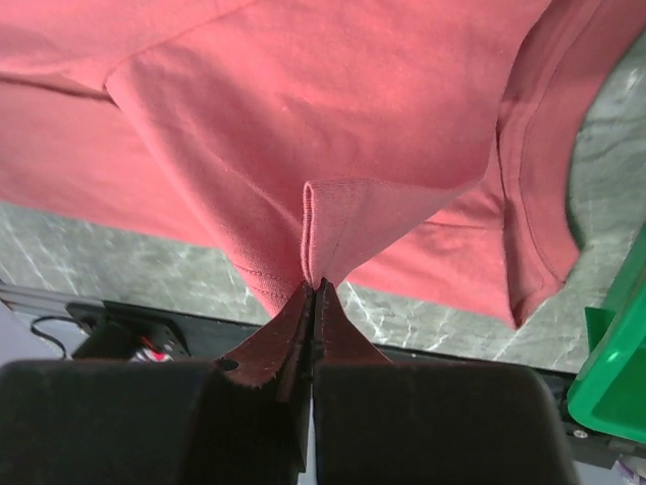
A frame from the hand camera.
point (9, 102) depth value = 32.8 centimeters
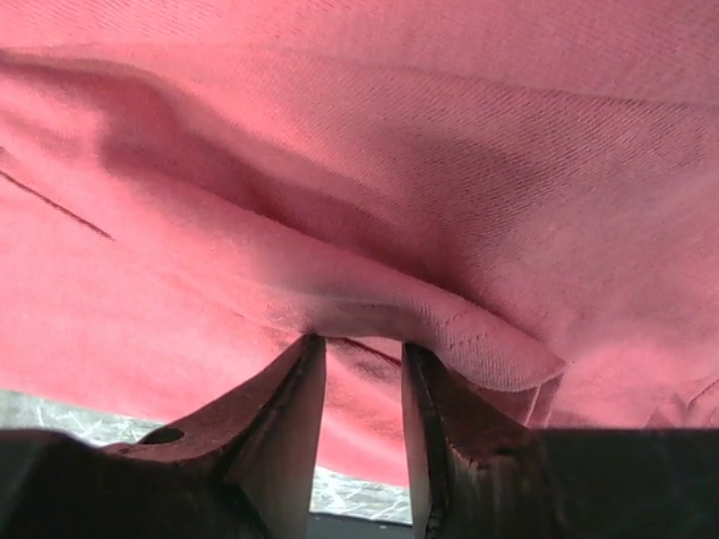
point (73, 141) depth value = 10.5 centimeters
